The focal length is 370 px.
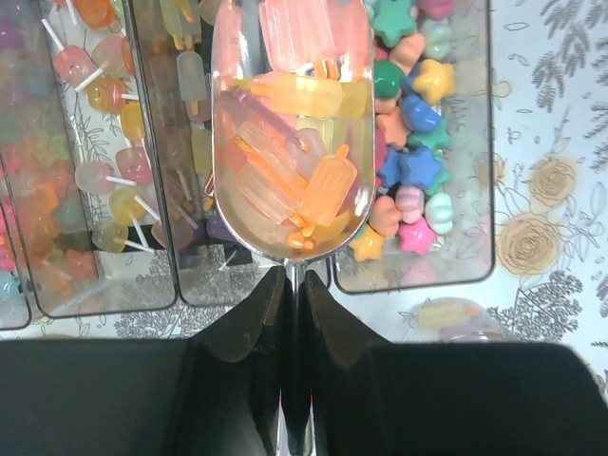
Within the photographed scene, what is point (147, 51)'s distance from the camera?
0.582 feet

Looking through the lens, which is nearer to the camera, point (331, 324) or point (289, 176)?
point (331, 324)

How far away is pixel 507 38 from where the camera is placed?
215 mm

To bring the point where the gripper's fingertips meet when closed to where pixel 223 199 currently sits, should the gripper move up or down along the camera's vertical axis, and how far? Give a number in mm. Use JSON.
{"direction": "up", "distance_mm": 29}

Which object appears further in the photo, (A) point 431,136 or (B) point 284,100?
(A) point 431,136

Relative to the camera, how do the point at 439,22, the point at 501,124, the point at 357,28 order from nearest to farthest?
the point at 357,28, the point at 439,22, the point at 501,124

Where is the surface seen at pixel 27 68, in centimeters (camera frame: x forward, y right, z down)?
(22.1, -16.2, -9.8)

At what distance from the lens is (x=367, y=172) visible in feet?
0.430

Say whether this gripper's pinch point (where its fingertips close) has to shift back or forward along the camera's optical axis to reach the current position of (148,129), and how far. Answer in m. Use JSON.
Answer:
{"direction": "forward", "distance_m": 0.026}

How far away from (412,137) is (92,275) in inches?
8.84

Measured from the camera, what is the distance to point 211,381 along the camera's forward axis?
4.4 centimetres

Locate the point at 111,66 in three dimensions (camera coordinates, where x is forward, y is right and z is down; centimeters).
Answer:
(22.2, -11.1, -9.9)

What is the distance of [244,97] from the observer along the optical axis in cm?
12.3

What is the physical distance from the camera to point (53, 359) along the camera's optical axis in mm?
33

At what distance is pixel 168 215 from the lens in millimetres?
183

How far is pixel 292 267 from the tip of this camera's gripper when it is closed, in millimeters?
20

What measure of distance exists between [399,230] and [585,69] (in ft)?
0.467

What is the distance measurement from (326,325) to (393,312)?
0.173 m

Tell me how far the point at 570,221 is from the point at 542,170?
0.038 meters

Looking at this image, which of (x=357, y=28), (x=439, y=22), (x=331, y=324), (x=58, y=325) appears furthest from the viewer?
(x=58, y=325)

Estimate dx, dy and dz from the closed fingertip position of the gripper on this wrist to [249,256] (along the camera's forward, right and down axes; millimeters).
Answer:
(97, -30, -2)

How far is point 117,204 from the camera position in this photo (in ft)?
0.778

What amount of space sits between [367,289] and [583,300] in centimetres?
14.1

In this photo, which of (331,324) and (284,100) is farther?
(284,100)

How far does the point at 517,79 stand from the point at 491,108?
0.85 inches

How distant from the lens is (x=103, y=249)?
0.245 m

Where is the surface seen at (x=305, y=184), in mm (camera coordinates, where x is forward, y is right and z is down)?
(129, 3, -16)
